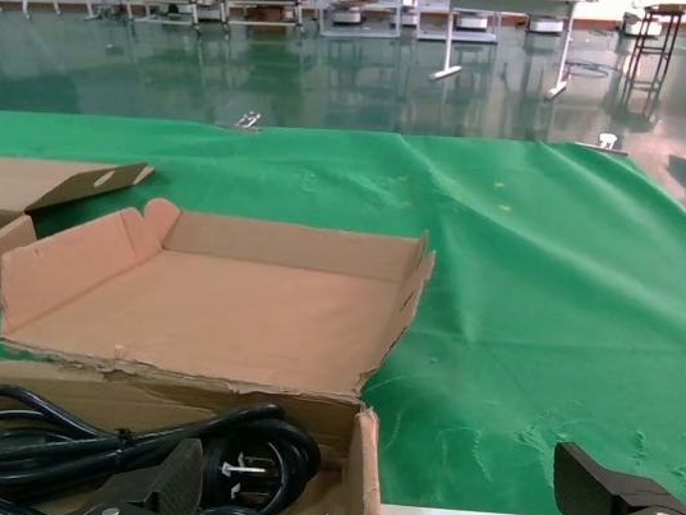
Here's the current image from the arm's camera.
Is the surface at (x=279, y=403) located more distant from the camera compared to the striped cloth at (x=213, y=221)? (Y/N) I don't see any striped cloth in this image.
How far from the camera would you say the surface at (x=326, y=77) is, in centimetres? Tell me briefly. 340.7 cm or so.
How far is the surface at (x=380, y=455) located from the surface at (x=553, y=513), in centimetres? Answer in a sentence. I get 9.4 cm.
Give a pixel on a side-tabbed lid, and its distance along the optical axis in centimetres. (x=234, y=312), 36.4 cm
